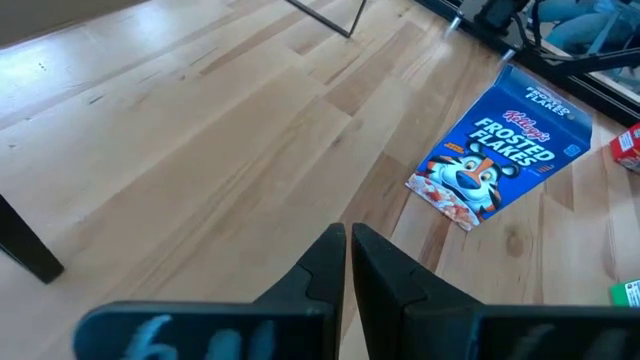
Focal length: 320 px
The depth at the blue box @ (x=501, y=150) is twenty-three centimetres.
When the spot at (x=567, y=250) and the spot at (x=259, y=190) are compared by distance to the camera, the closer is the spot at (x=259, y=190).
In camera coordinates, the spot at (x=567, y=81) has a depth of fifty-five centimetres.
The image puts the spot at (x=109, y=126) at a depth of twenty-four centimetres.
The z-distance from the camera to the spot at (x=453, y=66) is forty-eight centimetres.
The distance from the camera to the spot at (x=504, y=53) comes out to fifty-six centimetres.
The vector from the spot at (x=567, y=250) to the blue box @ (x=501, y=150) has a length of eighteen centimetres.
